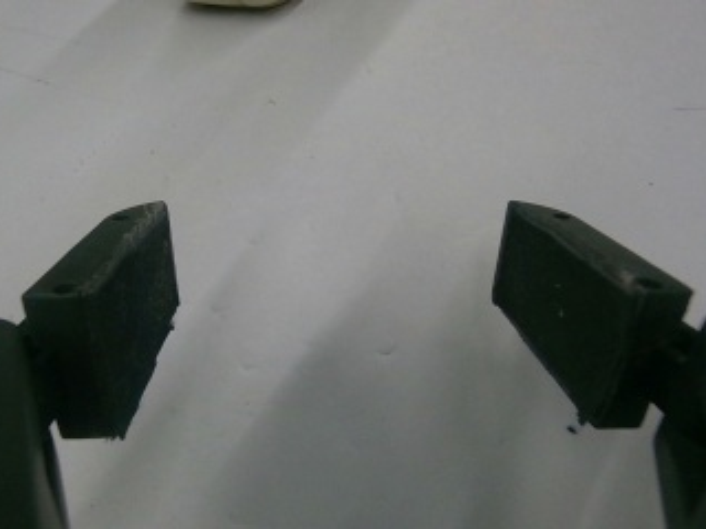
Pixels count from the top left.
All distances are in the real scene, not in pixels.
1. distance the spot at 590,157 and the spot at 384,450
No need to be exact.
I'd say 96 millimetres.
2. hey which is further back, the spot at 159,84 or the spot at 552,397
The spot at 159,84 lies farther out.
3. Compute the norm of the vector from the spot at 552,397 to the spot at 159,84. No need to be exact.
Approximately 192 millimetres.
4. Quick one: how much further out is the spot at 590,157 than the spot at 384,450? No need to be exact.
Something like 28 millimetres.
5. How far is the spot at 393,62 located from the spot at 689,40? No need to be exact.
It comes to 89 millimetres.
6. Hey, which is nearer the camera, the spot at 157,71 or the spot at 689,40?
The nearer one is the spot at 689,40.
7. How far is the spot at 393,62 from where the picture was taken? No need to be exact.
175 millimetres or so.
